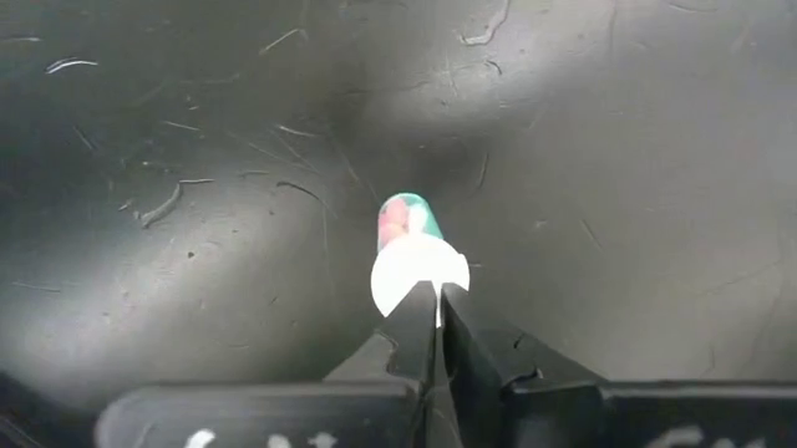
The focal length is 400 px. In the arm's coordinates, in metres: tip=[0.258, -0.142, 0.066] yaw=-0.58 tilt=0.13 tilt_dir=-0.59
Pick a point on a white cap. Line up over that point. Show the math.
White cap: at (401, 269)
Spot straight below the gripper: (405, 219)
Gap right in the image ≈ -0.009 m
Gap up in the image ≈ 0.006 m, after correcting for the viewing angle (in raw pixels, the point is below the landing spot)
Image right, in the arm's axes = (cos(yaw), sin(yaw)) = (cos(-0.58), sin(-0.58)) = (0.836, -0.548)
Image up, in the arm's axes = (-sin(yaw), cos(yaw)) = (0.548, 0.836)
Move = gap right × image right + gap up × image up = -0.009 × (0.836, -0.548) + 0.006 × (0.548, 0.836) = (-0.004, 0.010) m
Target = tip + move = (0.258, -0.142) + (-0.004, 0.010) = (0.254, -0.132) m
Length of the move = √((-0.004)² + 0.010²) = 0.011 m
Lined up already (within 0.02 m)? 0.011 < 0.02, so yes
